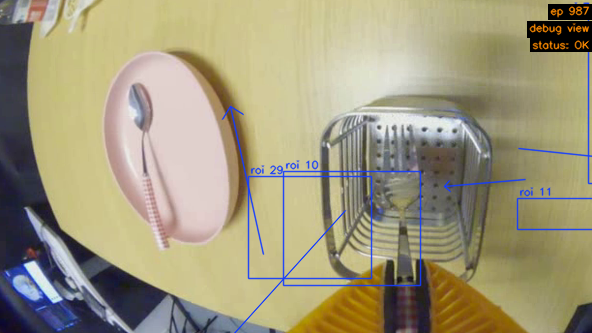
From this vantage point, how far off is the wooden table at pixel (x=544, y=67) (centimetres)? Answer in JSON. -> {"value_cm": 16.9}
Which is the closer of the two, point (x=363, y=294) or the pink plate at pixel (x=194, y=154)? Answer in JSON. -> {"value": "point (x=363, y=294)"}
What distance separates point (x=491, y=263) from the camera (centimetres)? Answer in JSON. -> {"value_cm": 24.0}
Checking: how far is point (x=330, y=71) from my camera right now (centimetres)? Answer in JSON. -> {"value_cm": 23.8}
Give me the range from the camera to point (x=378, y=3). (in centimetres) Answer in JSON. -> {"value_cm": 20.5}
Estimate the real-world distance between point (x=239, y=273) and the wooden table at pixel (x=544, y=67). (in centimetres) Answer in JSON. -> {"value_cm": 40.2}
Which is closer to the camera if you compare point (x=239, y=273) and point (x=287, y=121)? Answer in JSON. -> {"value": "point (x=287, y=121)"}
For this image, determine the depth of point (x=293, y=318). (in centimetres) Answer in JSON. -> {"value_cm": 36.0}
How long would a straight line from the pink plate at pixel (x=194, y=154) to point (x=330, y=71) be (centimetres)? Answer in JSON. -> {"value_cm": 17.1}
